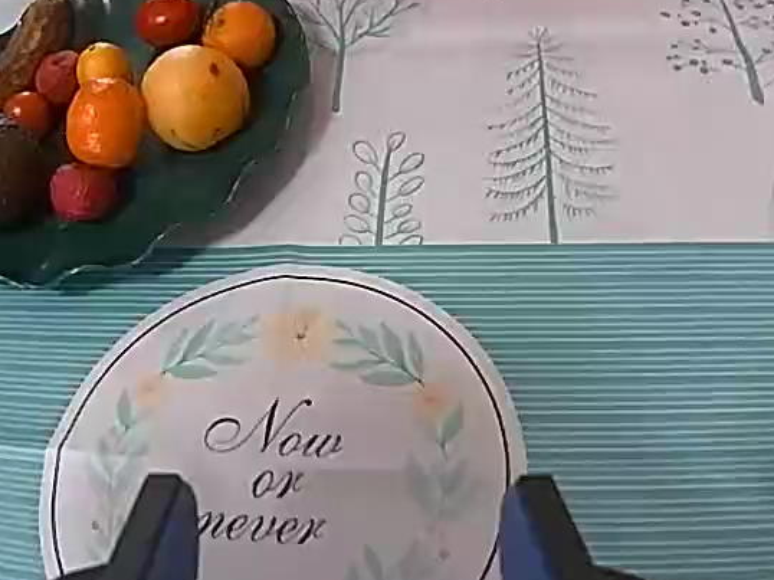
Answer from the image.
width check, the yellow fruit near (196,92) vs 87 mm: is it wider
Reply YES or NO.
NO
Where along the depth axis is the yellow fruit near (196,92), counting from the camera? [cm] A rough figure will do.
42 cm
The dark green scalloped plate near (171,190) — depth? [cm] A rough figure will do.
44 cm
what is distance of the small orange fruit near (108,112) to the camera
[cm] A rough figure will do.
41 cm
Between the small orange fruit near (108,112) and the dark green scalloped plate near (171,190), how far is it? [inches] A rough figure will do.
2 in
